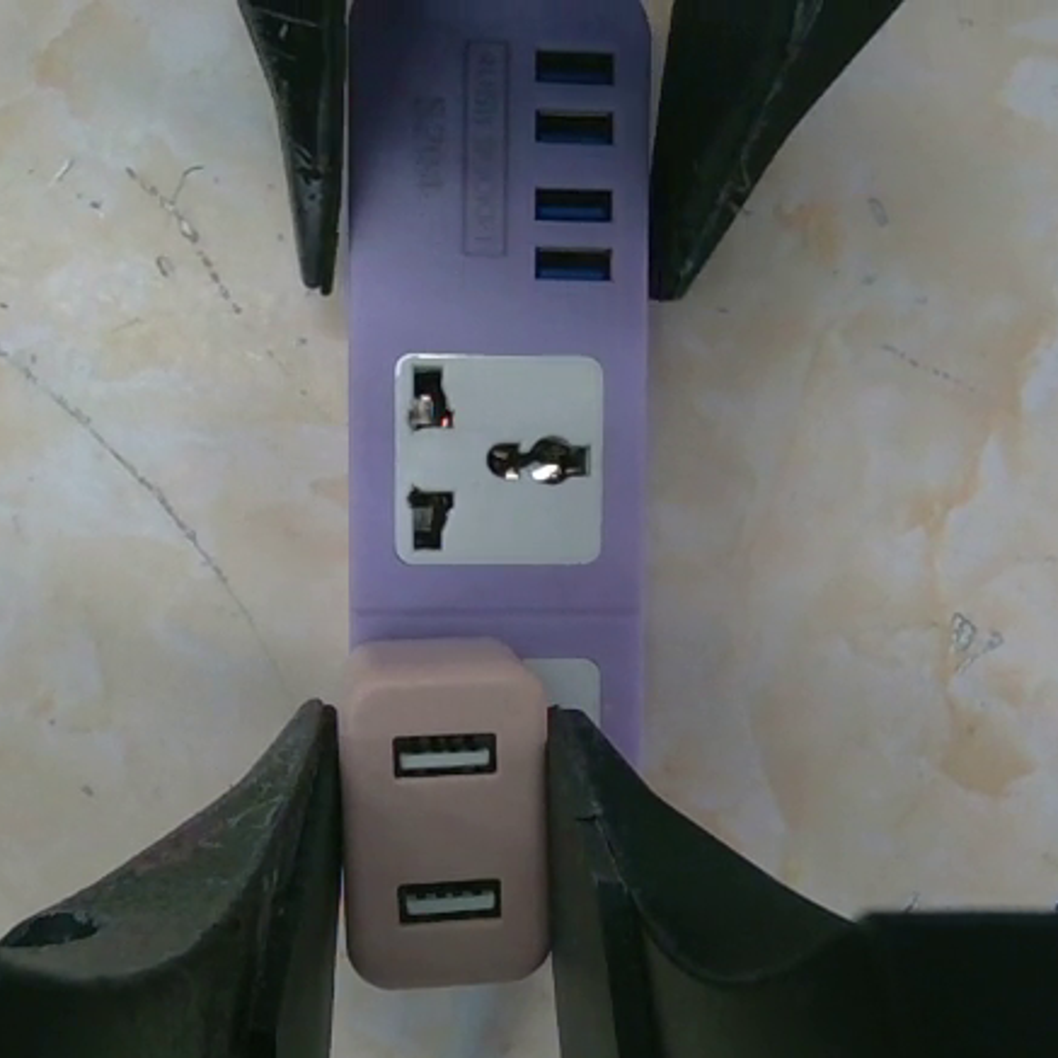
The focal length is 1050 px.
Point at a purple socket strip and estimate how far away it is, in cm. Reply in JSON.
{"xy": [495, 83], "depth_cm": 16.6}
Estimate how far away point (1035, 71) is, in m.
0.206
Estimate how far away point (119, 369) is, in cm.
19.3
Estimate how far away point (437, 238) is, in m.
0.166
